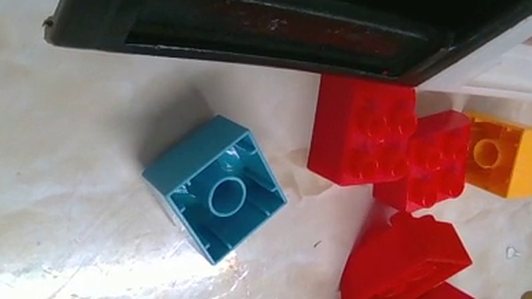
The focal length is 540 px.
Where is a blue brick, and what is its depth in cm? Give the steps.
Pixel: (215, 188)
Endpoints: (180, 139), (256, 229)
Apparent size = √((256 - 180)² + (229 - 139)²) = 118 px
Real size ≈ 3.7 cm
Distance = focal length · real size / apparent size = 540 · 3.7 / 118 = 16.9 cm
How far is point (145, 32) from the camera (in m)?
0.125
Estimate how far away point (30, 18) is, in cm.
14.3
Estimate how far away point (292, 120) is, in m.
0.198
